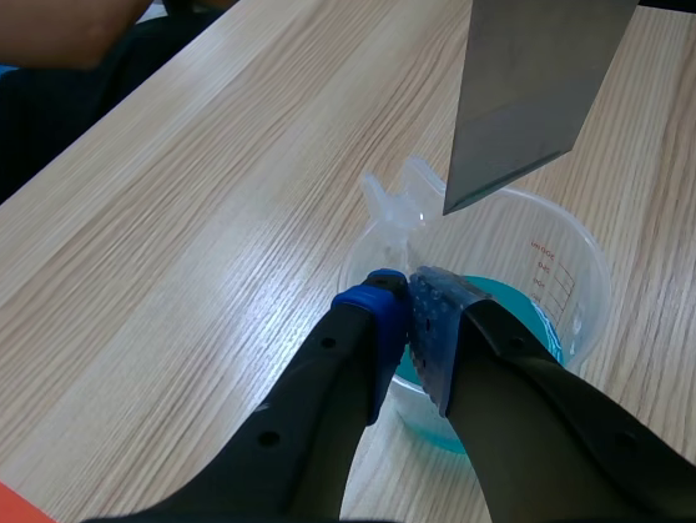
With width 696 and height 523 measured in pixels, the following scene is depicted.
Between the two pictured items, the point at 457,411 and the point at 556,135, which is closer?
the point at 457,411

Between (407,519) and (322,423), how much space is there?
0.164 m

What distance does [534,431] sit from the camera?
0.075m

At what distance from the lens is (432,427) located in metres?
0.191

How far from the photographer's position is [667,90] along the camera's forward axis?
349 mm

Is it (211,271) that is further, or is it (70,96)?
(70,96)

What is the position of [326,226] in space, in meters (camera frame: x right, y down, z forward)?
(-0.013, -0.022, 0.307)

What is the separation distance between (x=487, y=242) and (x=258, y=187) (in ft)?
0.578

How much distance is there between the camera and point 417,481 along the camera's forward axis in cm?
21.4

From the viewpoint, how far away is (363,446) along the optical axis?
22.6cm

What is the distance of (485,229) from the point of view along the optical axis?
20.7cm

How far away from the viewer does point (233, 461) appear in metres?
0.062

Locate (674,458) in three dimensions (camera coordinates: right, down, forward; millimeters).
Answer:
(42, 25, 60)

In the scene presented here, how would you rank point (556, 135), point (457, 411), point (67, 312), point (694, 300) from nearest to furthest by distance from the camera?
point (457, 411) → point (556, 135) → point (694, 300) → point (67, 312)

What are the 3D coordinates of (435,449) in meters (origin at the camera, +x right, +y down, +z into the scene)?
(0.040, 0.086, 0.221)

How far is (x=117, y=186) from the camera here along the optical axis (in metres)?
0.349

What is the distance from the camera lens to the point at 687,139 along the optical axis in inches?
12.53

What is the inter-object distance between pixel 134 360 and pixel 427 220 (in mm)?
174

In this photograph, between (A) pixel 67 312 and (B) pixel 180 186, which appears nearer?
(A) pixel 67 312

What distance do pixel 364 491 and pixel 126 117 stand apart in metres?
0.334

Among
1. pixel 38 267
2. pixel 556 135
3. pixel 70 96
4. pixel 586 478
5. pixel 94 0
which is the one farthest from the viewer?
pixel 70 96

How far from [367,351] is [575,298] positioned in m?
0.119

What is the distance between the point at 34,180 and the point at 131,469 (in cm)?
23.9
